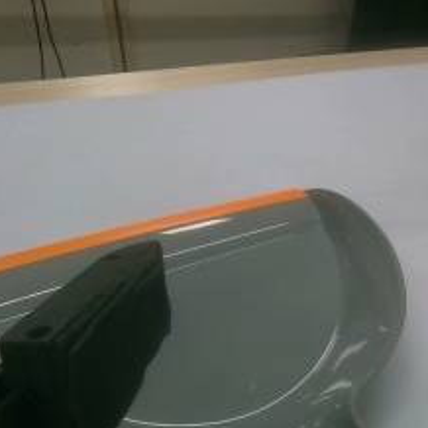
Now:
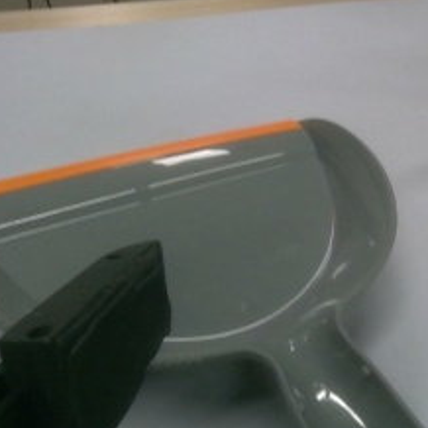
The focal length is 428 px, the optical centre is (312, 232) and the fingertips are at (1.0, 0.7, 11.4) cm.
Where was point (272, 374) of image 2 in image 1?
out of view
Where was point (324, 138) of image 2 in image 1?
[330, 207]
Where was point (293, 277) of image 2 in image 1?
[303, 356]
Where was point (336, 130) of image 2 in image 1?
[341, 200]
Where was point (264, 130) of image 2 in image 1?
[270, 200]
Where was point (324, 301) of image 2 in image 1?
[336, 382]
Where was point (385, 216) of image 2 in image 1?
[393, 291]
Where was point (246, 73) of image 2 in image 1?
[252, 142]
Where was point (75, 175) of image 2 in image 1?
[86, 248]
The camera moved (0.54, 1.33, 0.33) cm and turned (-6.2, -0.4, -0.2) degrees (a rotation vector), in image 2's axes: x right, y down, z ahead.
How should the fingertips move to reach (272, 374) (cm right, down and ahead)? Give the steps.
In image 1: out of view, so can't triangulate
Estimated depth ≈ 15.8 cm
Right of the camera = (x - centre x) * depth / focal length = (272 - 312) * 15.8 / 428 = -1.5 cm
Down from the camera = (y - centre y) * depth / focal length = (374 - 232) * 15.8 / 428 = 5.2 cm
From the fingertips = (right, down, depth) - fingertips = (-1.5, 5.2, 15.8) - (1.0, 0.7, 11.4) = (-2.5, 4.5, 4.4) cm
Between the fingers? no
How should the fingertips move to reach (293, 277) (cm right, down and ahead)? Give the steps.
In image 1: (303, 356)
Lens distortion: small
Corrected for the turn = (303, 356) rotated by (6.2, 0.4, 0.2) degrees = (306, 307)
Shift in y = 307 - 277 = 30 px
Pixels from centre = 307 - 232 = 75 px
Depth = (focal length * move down - pixels from centre * move ahead) / shift = (428 * 1.33 - 75 * 0.33) / 30 = (569.24 - 24.75) / 30 = 544.49 / 30 = 18.1 cm
Right of the camera = (x - centre x) * depth / focal length = (293 - 312) * 18.1 / 428 = -0.8 cm
Down from the camera = (y - centre y) * depth / focal length = (277 - 232) * 18.1 / 428 = 1.9 cm
From the fingertips = (right, down, depth) - fingertips = (-0.8, 1.9, 18.1) - (1.0, 0.7, 11.4) = (-1.8, 1.2, 6.7) cm
Between the fingers? no
